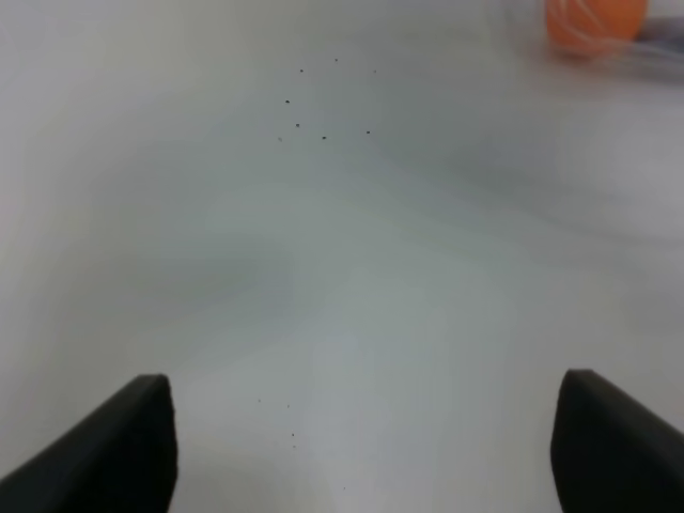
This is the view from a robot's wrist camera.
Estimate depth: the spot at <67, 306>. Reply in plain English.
The range from the camera to the spot at <67, 306> is 401 millimetres.

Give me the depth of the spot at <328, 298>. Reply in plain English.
The depth of the spot at <328, 298> is 401 millimetres.

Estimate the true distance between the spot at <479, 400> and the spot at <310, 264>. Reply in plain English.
Measured point to point, the spot at <479, 400> and the spot at <310, 264> are 134 millimetres apart.

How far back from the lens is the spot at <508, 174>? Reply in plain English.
The depth of the spot at <508, 174> is 461 millimetres.

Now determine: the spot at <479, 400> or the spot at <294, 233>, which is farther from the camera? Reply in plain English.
Depth comparison of the spot at <479, 400> and the spot at <294, 233>: the farther is the spot at <294, 233>.

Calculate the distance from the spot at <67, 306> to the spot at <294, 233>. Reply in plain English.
The real-world distance between the spot at <67, 306> and the spot at <294, 233> is approximately 147 millimetres.

